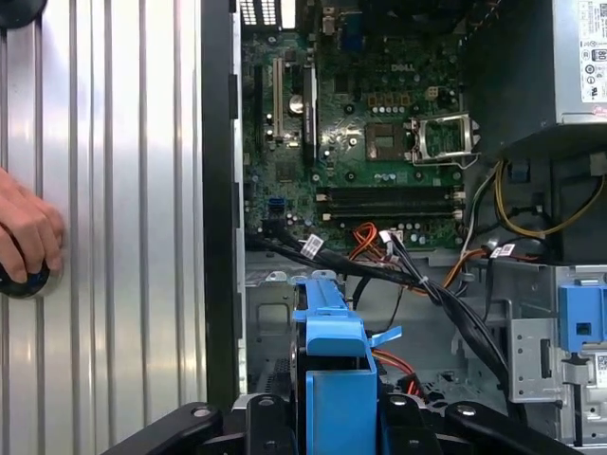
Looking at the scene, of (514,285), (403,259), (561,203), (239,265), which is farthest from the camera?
(561,203)

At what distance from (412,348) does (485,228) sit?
0.522 feet

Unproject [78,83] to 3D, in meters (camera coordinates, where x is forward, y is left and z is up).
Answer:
(0.428, 0.256, 0.170)

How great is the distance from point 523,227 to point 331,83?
269 millimetres

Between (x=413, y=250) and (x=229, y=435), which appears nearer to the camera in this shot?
(x=229, y=435)

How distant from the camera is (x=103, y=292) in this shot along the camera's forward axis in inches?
16.76

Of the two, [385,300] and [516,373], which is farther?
[385,300]

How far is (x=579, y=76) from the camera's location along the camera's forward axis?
0.277m

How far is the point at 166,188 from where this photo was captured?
430 mm

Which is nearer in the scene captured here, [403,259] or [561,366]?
[561,366]

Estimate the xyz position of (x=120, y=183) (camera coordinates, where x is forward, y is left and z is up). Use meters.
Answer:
(0.428, 0.206, 0.055)

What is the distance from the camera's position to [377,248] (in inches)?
14.32

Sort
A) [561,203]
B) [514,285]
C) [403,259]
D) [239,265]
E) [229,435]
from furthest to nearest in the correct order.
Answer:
[561,203] > [403,259] > [514,285] > [239,265] > [229,435]

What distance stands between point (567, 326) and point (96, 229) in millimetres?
456

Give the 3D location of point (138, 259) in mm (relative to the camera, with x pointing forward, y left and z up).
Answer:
(428, 185, -31)

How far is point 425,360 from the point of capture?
430 millimetres

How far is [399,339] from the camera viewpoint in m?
0.429

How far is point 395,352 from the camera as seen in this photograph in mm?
429

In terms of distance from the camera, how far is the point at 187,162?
0.432 metres

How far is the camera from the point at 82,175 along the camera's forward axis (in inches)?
16.79

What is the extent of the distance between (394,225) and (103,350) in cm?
35.5

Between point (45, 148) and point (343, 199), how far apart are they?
1.127 ft

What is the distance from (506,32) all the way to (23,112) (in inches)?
20.31
